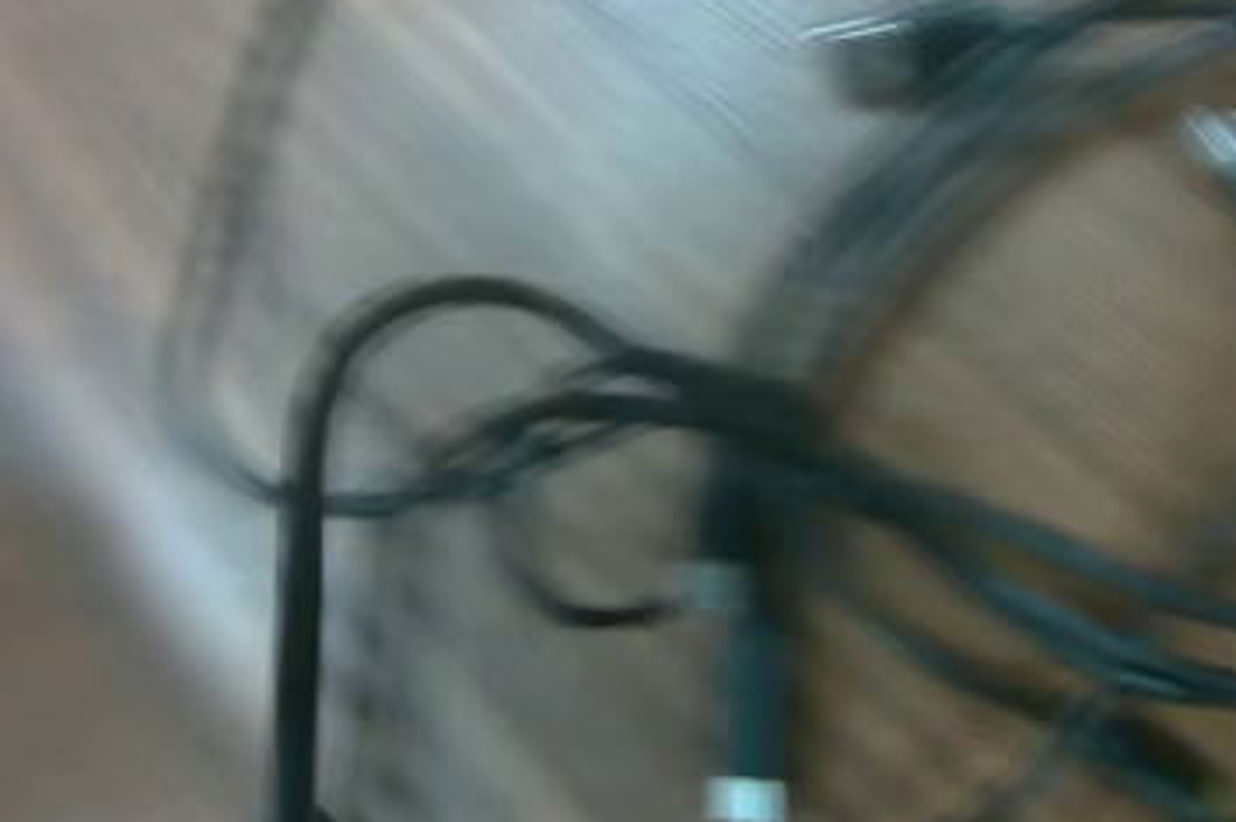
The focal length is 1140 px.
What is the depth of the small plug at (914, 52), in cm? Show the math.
Physical size ≈ 3.2 cm
Endpoints: (836, 75), (1011, 24)
Size in pixels = √((1011 - 836)² + (75 - 24)²) = 182 px
Distance = focal length × physical size / size in pixels = 1140 × 3.2 / 182 = 20.0 cm
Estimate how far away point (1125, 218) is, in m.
0.187
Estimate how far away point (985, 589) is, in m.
0.178
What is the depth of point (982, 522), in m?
0.181
